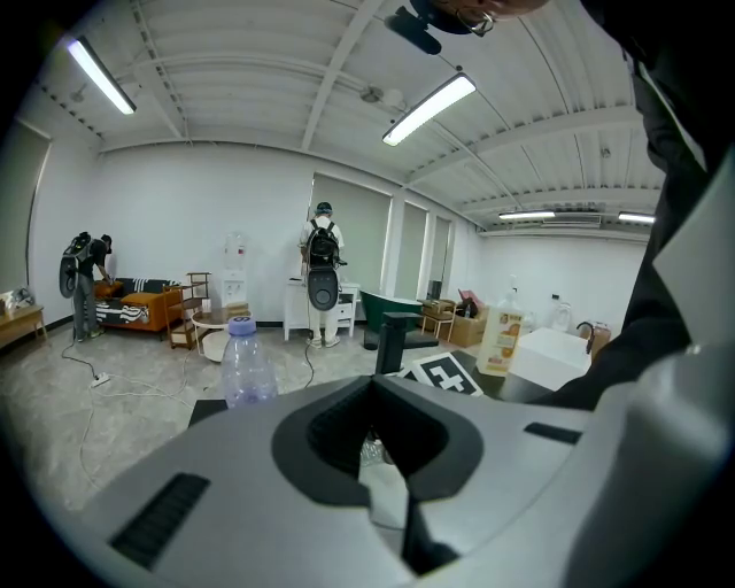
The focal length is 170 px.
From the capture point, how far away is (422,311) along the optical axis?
3.206m

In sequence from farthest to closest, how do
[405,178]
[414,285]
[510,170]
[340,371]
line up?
1. [414,285]
2. [405,178]
3. [510,170]
4. [340,371]

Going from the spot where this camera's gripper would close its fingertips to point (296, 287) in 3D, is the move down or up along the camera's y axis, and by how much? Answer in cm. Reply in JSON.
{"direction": "up", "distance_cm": 11.6}

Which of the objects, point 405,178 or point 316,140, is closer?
point 316,140

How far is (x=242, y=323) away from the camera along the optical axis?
165 millimetres

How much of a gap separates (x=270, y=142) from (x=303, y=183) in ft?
2.609

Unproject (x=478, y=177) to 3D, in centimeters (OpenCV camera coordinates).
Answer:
(193.2, -203.6, 241.0)

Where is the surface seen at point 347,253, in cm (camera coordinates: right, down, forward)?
(-36.8, -68.6, 294.0)

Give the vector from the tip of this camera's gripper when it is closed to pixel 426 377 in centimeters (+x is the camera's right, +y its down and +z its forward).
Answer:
(4.9, 3.0, 4.6)

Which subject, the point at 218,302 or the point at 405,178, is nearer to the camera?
the point at 218,302

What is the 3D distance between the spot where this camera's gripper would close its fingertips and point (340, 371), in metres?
1.703

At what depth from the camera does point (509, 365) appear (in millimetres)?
412

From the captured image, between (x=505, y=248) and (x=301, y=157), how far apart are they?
16.723 feet

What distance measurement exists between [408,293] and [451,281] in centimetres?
135.9

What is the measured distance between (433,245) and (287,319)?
329.1cm

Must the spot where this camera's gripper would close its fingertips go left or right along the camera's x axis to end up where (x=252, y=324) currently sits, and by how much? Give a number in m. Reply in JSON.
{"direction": "left", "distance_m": 0.140}

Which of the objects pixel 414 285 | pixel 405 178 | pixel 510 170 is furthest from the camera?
pixel 414 285

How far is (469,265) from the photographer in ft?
14.251

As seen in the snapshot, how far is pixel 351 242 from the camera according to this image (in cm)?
295.0

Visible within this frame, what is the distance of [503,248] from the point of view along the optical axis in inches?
153.67

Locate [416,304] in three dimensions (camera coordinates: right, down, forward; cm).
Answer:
(84.6, 21.7, 299.8)

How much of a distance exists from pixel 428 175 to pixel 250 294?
334.3 cm

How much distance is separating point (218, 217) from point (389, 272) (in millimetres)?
2948

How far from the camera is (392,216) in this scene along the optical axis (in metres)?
3.197

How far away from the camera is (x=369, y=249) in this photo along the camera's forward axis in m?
3.129

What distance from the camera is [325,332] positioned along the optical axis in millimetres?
2139

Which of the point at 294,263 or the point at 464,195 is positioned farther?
the point at 464,195
